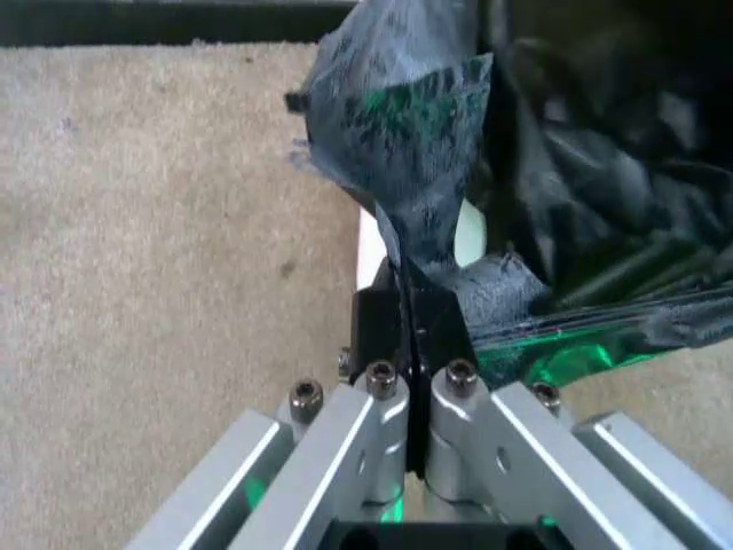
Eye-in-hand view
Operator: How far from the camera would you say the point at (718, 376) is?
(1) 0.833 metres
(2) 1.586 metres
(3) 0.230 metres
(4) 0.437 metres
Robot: 4
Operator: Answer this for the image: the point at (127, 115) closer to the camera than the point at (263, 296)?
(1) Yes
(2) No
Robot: 2
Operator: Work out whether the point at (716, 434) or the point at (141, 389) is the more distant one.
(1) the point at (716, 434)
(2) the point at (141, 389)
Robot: 1
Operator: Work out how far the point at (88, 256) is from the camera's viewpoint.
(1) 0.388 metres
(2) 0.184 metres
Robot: 1
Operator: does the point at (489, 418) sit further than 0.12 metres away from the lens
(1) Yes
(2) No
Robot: 2
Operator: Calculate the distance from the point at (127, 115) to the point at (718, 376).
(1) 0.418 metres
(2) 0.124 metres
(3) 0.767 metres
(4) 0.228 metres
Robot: 3
